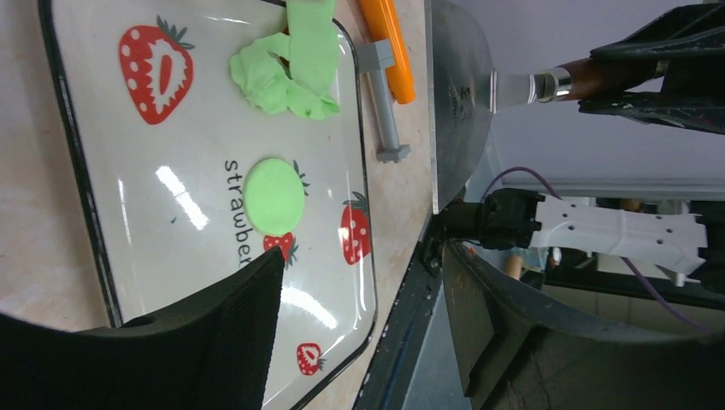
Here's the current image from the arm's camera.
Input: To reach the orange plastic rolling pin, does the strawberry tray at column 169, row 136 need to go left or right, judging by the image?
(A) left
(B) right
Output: B
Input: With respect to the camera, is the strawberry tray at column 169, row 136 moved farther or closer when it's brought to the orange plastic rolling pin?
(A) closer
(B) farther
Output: B
